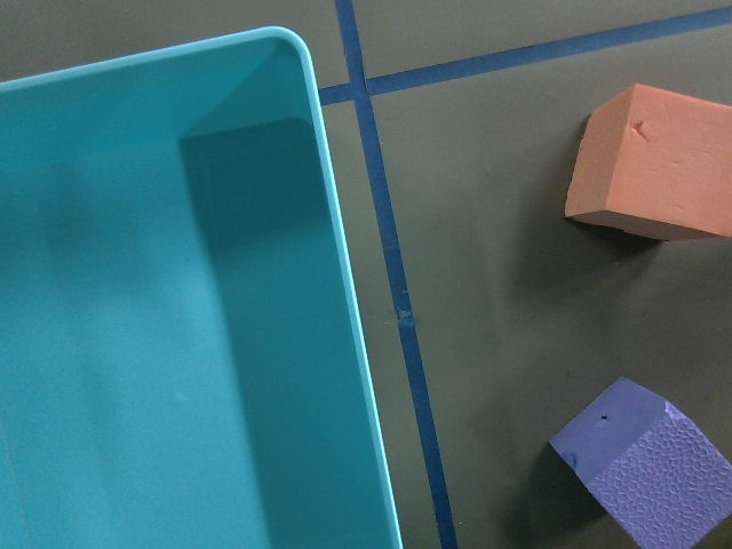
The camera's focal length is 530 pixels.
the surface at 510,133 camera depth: 31 centimeters.
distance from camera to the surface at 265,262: 31 centimeters.
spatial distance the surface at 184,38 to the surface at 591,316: 29 centimeters.
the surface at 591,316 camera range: 31 centimeters.
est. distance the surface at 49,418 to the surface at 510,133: 32 centimeters.
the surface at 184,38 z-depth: 31 centimeters.
